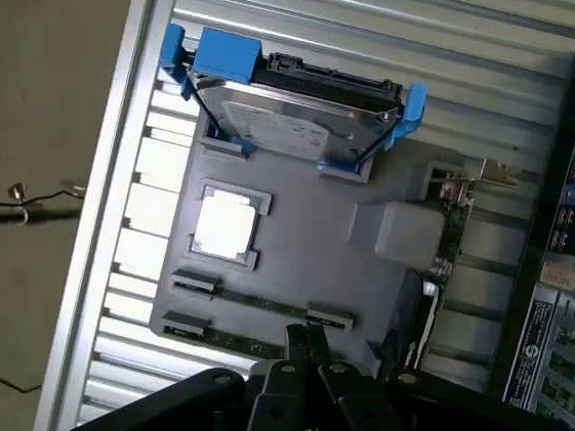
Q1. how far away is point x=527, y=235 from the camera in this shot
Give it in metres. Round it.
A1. 0.32 metres

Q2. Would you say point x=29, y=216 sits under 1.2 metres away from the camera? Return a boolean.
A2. true

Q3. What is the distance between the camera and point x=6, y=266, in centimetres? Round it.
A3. 118 centimetres

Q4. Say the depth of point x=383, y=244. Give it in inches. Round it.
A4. 8 inches

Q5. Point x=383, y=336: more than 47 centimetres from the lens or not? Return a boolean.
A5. false

